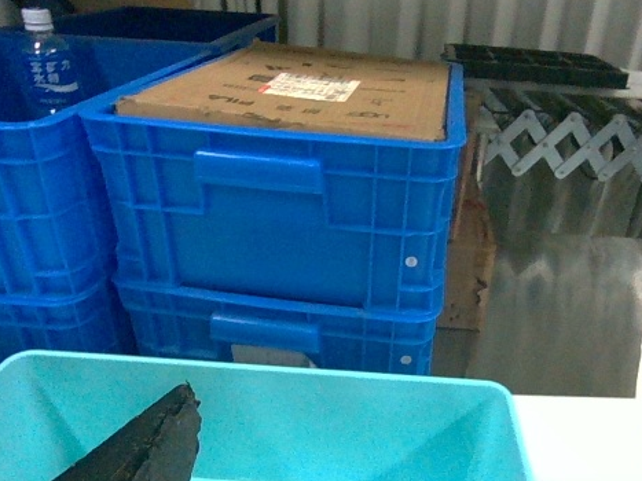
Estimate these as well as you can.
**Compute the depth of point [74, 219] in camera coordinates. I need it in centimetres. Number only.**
50.6

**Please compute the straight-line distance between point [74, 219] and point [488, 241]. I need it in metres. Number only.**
0.668

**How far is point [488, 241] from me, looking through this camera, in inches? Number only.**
37.1

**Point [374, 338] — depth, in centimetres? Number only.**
50.7

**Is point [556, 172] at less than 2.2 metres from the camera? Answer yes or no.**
Yes.

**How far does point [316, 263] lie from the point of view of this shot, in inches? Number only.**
19.4

